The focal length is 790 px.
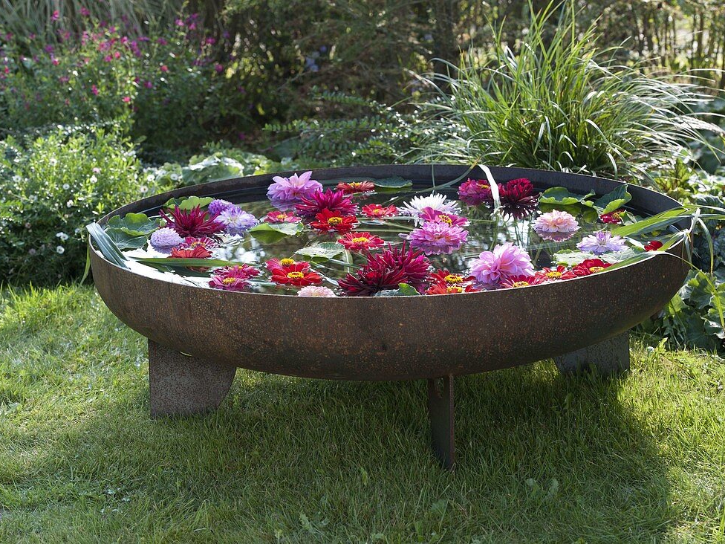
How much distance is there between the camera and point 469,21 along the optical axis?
5.15m

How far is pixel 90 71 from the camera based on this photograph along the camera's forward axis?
15.0ft

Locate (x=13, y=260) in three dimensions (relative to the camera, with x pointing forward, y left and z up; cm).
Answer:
(353, 156, 5)

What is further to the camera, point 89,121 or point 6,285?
point 89,121

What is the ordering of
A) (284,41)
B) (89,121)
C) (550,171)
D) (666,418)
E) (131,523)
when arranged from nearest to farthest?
(131,523) → (666,418) → (550,171) → (89,121) → (284,41)

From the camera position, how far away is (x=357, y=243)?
2217mm

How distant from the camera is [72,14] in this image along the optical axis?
5.53 meters

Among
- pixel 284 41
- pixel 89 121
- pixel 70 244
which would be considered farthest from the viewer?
pixel 284 41

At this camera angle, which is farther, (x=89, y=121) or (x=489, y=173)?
(x=89, y=121)

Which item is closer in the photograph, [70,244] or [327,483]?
[327,483]

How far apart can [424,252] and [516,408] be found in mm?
566

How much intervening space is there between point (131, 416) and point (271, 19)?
395cm

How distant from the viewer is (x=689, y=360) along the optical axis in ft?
8.63

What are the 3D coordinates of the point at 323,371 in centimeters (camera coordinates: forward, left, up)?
(177, 9, -23)

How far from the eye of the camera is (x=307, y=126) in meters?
4.11

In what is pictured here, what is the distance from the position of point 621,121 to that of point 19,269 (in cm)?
272

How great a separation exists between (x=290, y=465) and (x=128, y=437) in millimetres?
524

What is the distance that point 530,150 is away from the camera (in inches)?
130

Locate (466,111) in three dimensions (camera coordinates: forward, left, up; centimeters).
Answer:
(341, -45, 70)

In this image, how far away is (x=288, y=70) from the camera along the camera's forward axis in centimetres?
594

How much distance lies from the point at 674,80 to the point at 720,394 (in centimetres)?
298

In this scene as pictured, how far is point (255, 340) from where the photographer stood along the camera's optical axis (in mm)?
1754

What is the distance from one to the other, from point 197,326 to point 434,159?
1.94 meters
